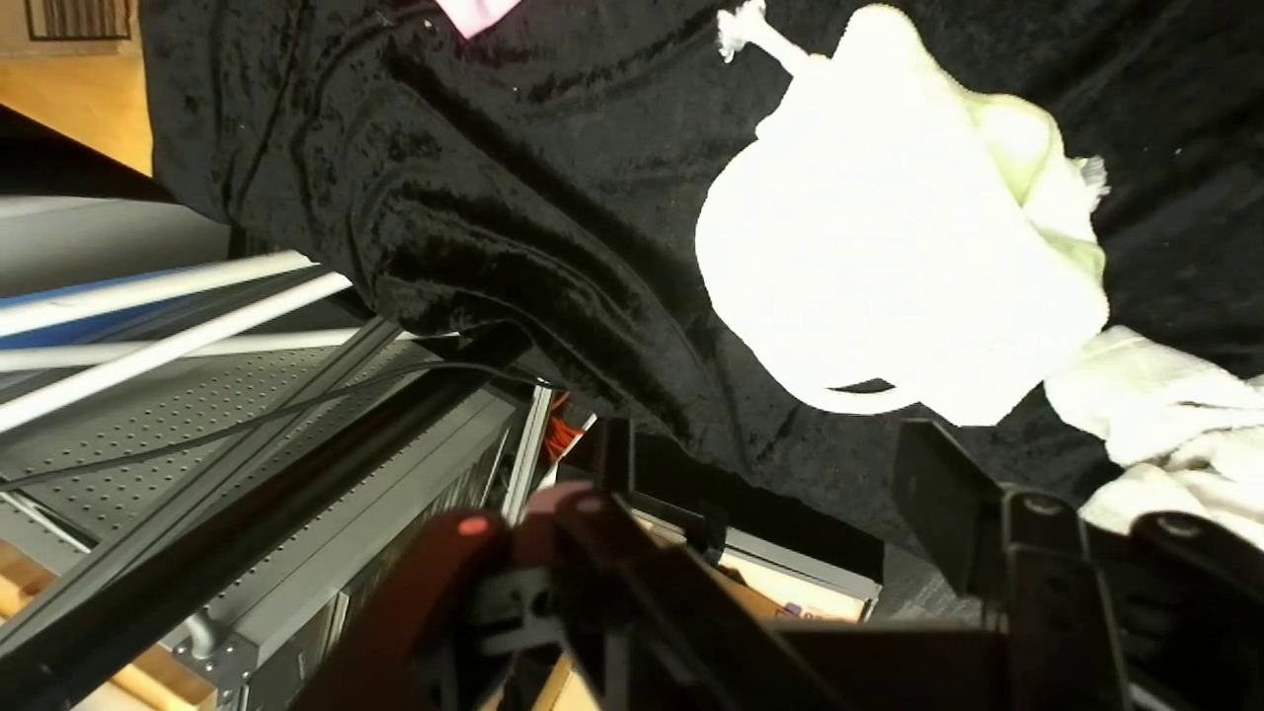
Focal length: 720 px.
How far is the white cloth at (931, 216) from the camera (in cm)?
39.1
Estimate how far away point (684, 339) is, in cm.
49.9
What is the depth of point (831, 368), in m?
0.457
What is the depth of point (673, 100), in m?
0.452
